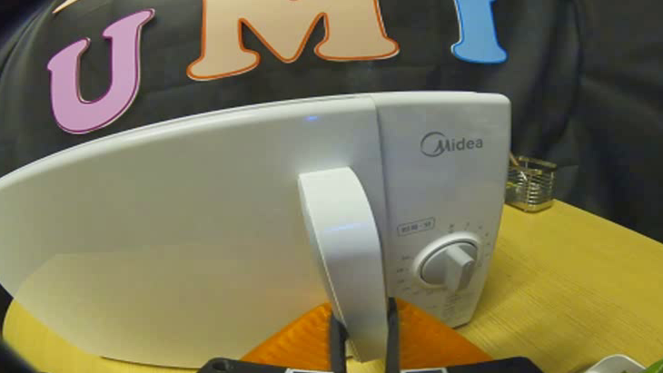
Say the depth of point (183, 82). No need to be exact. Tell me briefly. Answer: Looks like 17 inches.
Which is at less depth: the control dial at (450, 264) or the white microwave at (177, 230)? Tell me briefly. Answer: The white microwave is closer to the camera.
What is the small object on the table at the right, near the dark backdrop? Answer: A small metal wire basket
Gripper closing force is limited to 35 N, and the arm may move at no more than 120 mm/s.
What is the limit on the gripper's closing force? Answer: The gripper's closing force is limited to 35 N.
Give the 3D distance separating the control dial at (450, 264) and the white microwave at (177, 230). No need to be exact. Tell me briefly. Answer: Around 5 inches.
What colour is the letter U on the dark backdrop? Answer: The letter U is pinkish purple.
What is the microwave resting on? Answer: The microwave is resting on a yellowish wooden table.
